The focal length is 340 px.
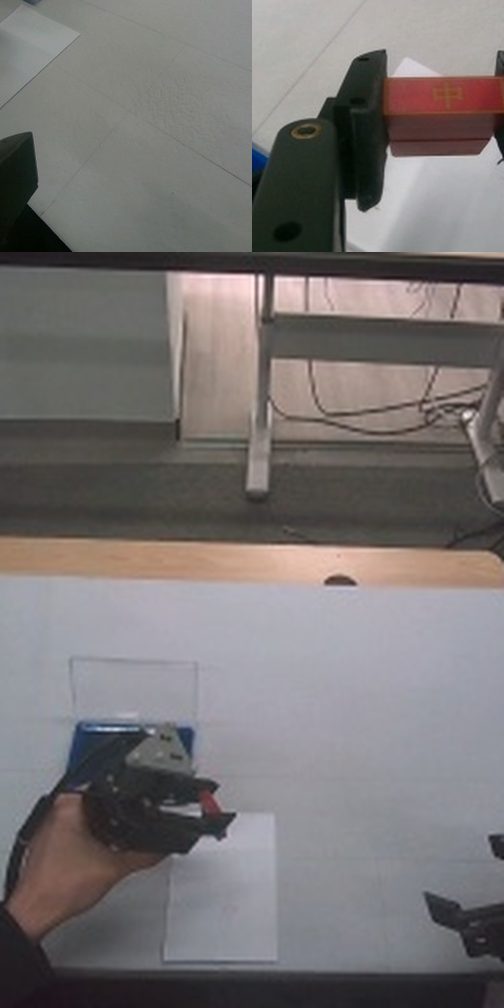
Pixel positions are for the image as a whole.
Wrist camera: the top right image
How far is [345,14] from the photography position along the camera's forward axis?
0.717 feet

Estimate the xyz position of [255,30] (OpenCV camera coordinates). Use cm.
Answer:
(-7.3, -5.8, 21.3)

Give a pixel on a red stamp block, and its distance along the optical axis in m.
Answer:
(446, 107), 0.094 m

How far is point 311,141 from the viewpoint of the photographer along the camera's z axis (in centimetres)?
7.5

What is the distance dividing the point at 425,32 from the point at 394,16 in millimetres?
23

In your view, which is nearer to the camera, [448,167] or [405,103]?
[405,103]

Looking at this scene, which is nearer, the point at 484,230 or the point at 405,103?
the point at 405,103

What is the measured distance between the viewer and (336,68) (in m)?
0.20

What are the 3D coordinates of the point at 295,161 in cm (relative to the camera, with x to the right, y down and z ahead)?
(-1.6, 0.7, 6.9)

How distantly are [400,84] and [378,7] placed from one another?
0.14 meters

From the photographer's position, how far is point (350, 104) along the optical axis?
81 millimetres

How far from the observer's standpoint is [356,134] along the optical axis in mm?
81

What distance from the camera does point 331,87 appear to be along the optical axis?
0.655 feet

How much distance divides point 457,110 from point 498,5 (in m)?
0.16

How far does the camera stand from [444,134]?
0.10m

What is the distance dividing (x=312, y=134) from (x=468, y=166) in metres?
0.12

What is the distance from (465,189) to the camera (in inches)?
6.96

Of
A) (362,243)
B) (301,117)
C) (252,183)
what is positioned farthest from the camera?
(301,117)
